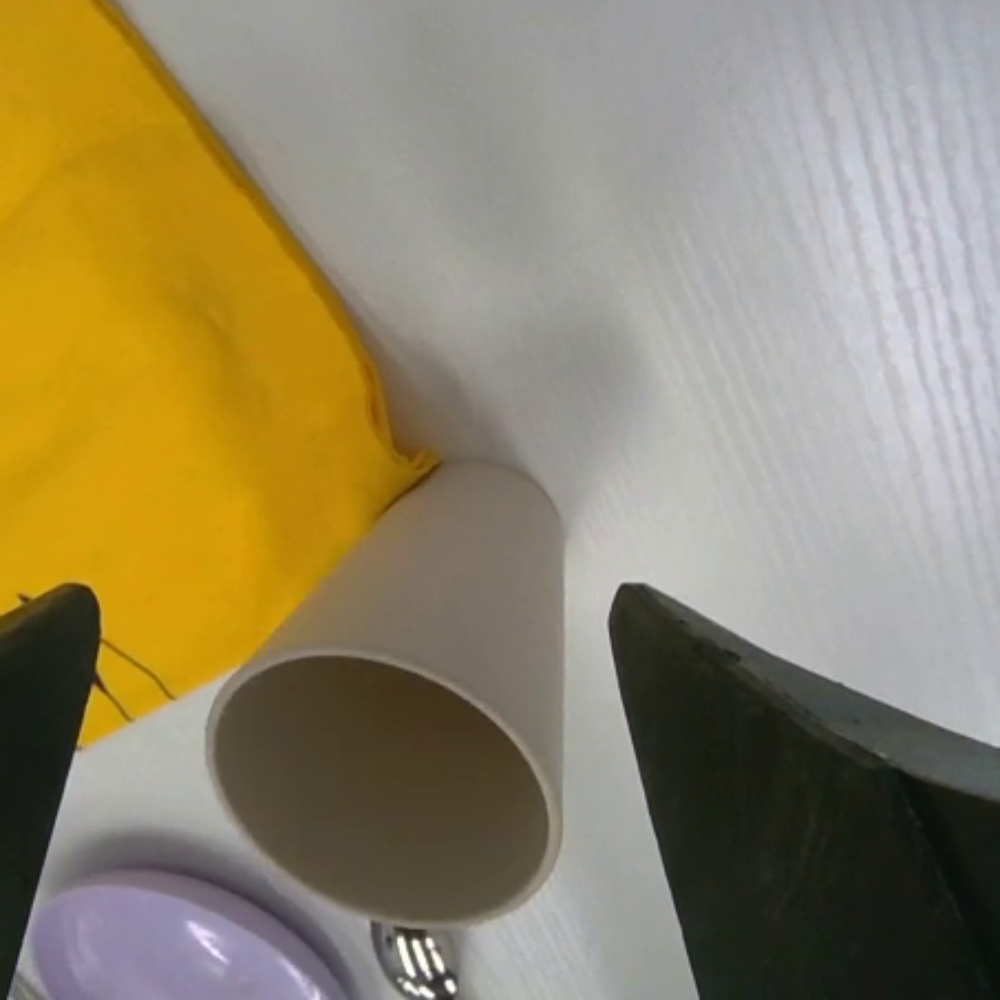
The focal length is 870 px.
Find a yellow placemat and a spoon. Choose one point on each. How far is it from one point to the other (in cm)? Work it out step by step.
Yellow placemat: pixel (3, 347), depth: about 33.7 cm
Spoon: pixel (413, 956), depth: about 40.7 cm
Gap in the image plane: about 32.3 cm
Depth gap = 40.7 - 33.7 = 7.0 cm
Straight-line distance = sqrt(gap in the image plane^2 + depth gap^2) = sqrt(32.3^2 + 7.0^2) = 33.0 cm
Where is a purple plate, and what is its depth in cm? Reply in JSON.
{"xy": [131, 934], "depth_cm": 48.7}
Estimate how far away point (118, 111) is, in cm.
28.1
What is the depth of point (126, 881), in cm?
45.6
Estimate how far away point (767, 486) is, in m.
0.273
